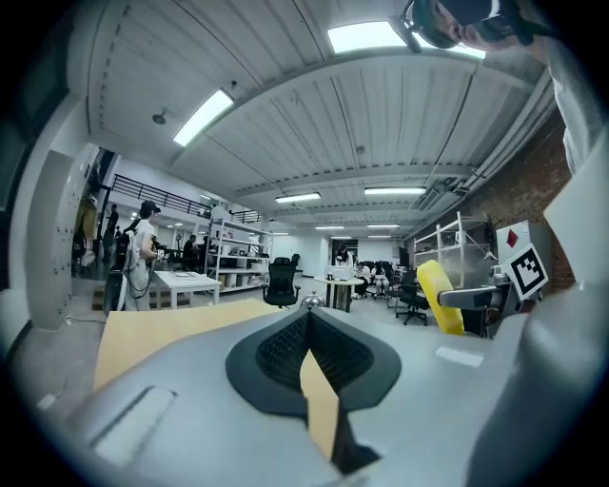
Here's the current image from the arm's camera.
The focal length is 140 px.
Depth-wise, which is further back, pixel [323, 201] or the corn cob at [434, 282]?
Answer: I'd go with pixel [323, 201].
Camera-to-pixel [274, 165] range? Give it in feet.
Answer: Around 8.4ft.
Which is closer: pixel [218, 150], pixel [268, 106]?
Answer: Pixel [268, 106].
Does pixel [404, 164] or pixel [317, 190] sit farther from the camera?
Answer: Pixel [317, 190] is farther.
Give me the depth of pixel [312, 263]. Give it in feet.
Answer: I'd estimate 17.9ft.
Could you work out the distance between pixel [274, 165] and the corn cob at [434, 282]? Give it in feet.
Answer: Looks like 9.6ft.
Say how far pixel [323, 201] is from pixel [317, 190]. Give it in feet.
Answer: Just about 2.3ft.
